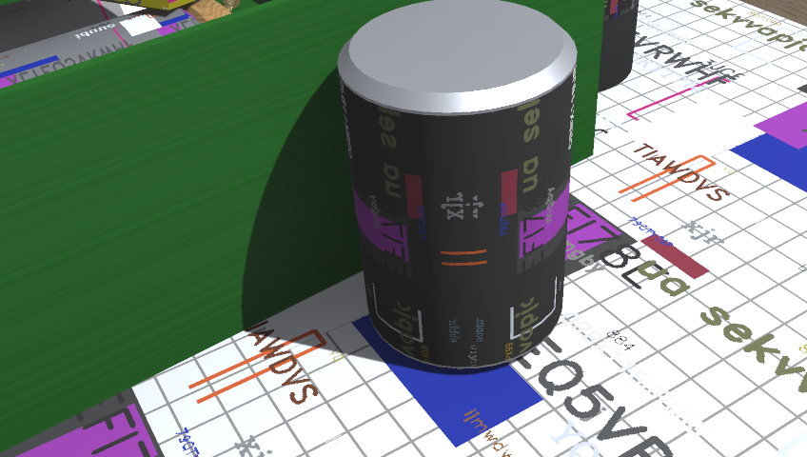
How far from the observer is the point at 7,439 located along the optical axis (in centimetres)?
28.9

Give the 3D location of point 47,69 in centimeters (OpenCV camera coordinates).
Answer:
(-13.8, -6.2, 33.5)

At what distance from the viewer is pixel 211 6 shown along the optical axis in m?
0.376

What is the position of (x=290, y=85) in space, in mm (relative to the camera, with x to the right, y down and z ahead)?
(-38, -48, 290)

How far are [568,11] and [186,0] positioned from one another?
0.532 feet

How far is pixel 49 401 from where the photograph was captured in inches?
11.50

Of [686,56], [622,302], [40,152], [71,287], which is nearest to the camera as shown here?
[40,152]

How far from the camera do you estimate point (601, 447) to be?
10.84 inches

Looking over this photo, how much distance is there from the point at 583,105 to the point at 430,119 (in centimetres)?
16.5

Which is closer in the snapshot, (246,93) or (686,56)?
(246,93)

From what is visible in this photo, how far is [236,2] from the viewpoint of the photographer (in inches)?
22.44

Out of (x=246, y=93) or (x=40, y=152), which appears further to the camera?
(x=246, y=93)

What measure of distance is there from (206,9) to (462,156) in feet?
0.588

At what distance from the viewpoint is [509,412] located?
289mm

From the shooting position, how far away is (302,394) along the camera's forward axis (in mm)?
302

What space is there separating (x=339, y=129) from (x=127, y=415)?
0.124 metres

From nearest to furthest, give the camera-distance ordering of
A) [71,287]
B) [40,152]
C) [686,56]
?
[40,152]
[71,287]
[686,56]

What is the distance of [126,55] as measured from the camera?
0.824 feet

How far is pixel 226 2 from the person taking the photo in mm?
559

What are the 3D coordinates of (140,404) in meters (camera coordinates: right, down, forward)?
(-0.092, 0.062, 0.303)

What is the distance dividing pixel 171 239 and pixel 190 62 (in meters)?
0.062

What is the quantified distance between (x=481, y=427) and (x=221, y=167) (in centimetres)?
12.2
